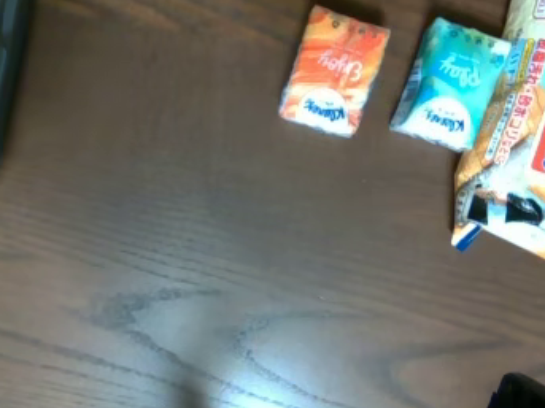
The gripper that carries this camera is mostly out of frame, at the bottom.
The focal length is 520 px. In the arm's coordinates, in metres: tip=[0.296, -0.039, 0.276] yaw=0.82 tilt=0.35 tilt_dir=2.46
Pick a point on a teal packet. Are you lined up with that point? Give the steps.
Teal packet: at (463, 56)
Where the gripper would land: (245, 228)
Gap right in the image: about 0.137 m
Gap up in the image: about 0.116 m
Image right, in the arm's axes = (cos(yaw), sin(yaw)) = (cos(0.82), sin(0.82)) = (0.682, 0.731)
Image up, in the arm's axes = (-sin(yaw), cos(yaw)) = (-0.731, 0.682)
Move = gap right * image right + gap up * image up = 0.137 * (0.682, 0.731) + 0.116 * (-0.731, 0.682) = (0.009, 0.179) m
New position = tip + move = (0.296, -0.039) + (0.009, 0.179) = (0.305, 0.140) m
Distance to move = sqrt(0.009^2 + 0.179^2) = 0.179 m
Lined up (within 0.02 m)? 0.179 >= 0.02, so no
